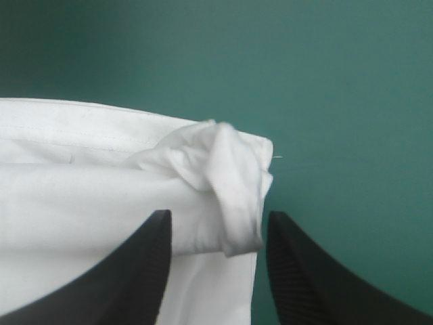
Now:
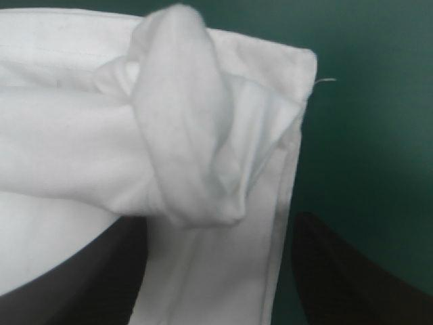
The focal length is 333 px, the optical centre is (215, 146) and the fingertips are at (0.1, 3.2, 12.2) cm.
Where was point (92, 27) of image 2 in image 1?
[111, 117]
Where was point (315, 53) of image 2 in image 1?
[271, 140]
